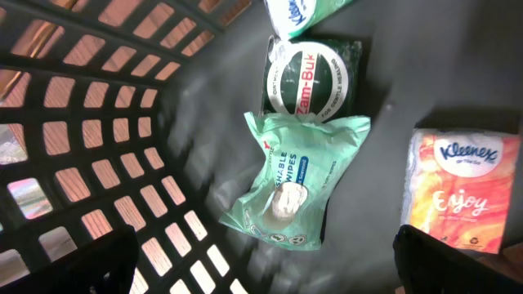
<question>How would the fingertips need to move, in m along the camera axes x right, y down, z forward, to reach the teal packet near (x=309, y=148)? Give x, y, z.</question>
<answer>(0.028, -0.033, 0.062)</answer>
<question>Give me the position of the dark green package, taking the gripper's closed fingertip point as the reference, in m along the camera axes (x right, y down, z forward).</question>
<answer>(0.033, -0.089, 0.083)</answer>
<question>what's the x/y/z offset of the orange pack from the fingertips in m? camera axes: x right, y down, z forward</question>
<answer>(0.119, -0.025, 0.061)</answer>
